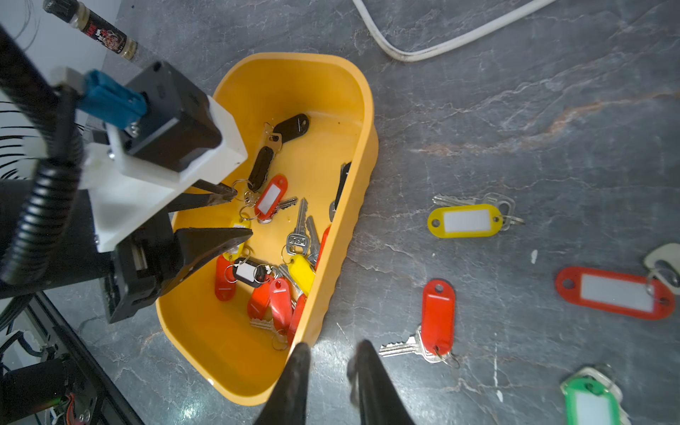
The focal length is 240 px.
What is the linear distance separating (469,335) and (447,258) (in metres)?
0.052

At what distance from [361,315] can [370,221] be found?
75mm

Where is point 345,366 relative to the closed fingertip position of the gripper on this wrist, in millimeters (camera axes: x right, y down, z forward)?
(9, 72, 107)

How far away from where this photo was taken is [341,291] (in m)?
0.213

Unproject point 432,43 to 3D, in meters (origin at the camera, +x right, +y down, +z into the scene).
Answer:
(0.087, -0.137, 0.208)

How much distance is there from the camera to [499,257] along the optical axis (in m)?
0.167

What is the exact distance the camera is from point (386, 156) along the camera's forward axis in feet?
0.695

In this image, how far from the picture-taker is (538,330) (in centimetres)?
15.3

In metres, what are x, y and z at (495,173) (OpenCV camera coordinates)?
(0.119, -0.026, 0.175)

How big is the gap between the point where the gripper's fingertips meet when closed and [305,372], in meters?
0.020

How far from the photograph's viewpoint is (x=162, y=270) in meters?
0.153

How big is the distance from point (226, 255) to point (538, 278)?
270 millimetres

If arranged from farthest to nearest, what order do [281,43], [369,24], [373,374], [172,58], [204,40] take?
1. [172,58]
2. [204,40]
3. [281,43]
4. [369,24]
5. [373,374]

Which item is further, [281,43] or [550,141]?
[281,43]

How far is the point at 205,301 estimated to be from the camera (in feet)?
0.818

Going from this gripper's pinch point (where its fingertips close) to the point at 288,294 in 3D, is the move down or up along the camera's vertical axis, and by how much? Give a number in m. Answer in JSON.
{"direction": "down", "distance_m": 0.023}

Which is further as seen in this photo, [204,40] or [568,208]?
[204,40]

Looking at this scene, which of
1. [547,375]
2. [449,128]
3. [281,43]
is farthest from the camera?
[281,43]

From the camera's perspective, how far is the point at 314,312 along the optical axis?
0.161m

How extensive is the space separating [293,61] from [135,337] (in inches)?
15.49

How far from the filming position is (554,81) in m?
0.167

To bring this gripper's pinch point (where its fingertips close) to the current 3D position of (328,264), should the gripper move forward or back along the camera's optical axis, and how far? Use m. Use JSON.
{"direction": "forward", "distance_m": 0.063}

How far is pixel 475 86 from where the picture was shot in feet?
0.618

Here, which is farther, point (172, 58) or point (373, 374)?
point (172, 58)

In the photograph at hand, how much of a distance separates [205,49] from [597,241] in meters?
0.472

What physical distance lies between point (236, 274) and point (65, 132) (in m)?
0.201

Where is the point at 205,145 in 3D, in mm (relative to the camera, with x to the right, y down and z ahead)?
(-61, -29, 114)
